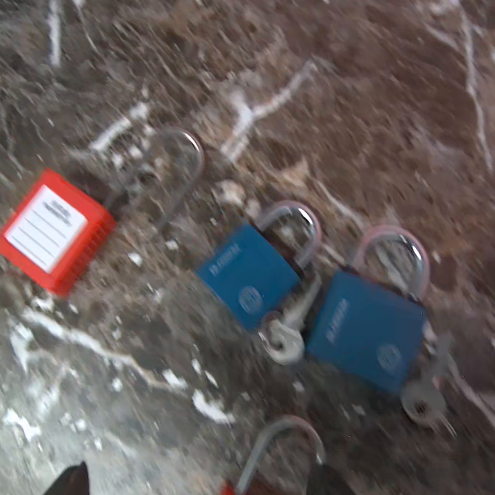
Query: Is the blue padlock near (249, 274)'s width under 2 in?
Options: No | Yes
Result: Yes
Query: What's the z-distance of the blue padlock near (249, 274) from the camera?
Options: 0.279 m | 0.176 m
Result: 0.176 m
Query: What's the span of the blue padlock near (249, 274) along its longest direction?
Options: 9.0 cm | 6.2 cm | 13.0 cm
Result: 6.2 cm
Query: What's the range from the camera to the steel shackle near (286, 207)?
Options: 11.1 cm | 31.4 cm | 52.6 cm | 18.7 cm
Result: 18.7 cm
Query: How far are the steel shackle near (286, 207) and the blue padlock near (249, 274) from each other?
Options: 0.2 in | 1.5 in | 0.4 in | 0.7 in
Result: 1.5 in
